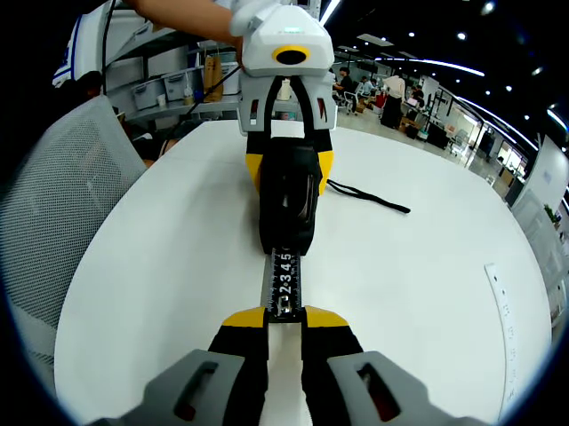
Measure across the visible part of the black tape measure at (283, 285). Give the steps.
True size ≈ 2.1 cm
Endpoints: (271, 285), (300, 285)
Size in the image = 300 - 271 = 29 px
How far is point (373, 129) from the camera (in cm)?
322.3
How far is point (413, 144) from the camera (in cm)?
305.3
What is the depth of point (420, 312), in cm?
12.9
